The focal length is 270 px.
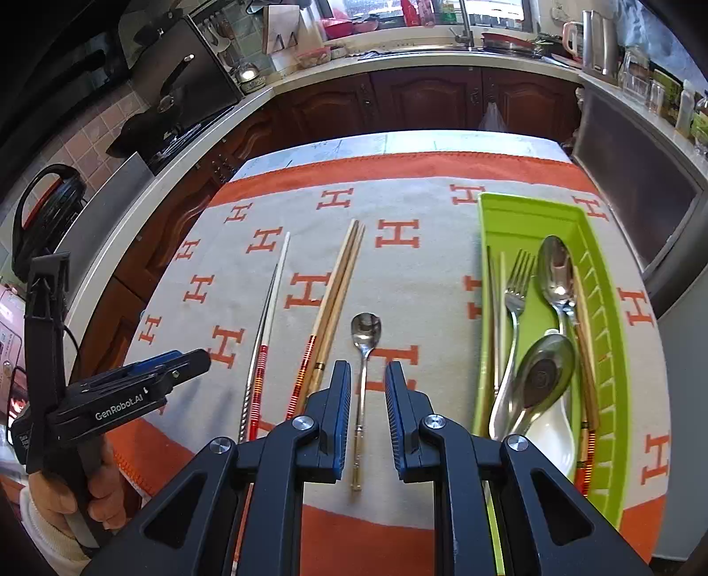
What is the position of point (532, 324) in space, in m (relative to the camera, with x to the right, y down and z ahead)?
(0.140, 0.017, 0.197)

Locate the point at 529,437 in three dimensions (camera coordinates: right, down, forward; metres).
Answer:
(0.113, 0.092, 0.147)

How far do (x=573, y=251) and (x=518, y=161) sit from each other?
19.2cm

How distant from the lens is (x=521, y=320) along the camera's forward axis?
0.661 ft

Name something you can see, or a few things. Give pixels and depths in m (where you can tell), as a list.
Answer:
- green utensil tray (531, 213): 0.224 m
- small metal spoon (365, 337): 0.221 m
- fork (515, 293): 0.209 m
- grey appliance (641, 213)

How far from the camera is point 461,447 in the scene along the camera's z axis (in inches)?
2.64

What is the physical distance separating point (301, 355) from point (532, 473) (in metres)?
0.206

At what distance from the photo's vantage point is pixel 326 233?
0.309 metres

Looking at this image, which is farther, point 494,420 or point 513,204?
point 513,204

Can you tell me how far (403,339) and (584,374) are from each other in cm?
15.7

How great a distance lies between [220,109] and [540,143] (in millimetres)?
1006

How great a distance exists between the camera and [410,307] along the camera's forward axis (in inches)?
9.23

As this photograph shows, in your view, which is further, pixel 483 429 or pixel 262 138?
pixel 262 138

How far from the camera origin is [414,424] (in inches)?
3.14

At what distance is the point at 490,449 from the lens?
0.070 m

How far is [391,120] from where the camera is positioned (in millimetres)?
791

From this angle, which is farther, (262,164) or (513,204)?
(262,164)

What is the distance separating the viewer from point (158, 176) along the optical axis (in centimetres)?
43.1
